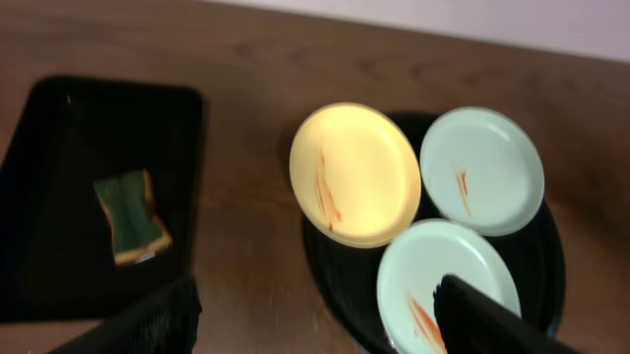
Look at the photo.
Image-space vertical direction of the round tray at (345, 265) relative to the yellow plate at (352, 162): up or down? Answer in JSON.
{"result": "down"}
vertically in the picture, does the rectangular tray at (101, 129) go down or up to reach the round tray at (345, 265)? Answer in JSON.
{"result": "down"}
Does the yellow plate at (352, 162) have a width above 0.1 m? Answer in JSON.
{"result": true}
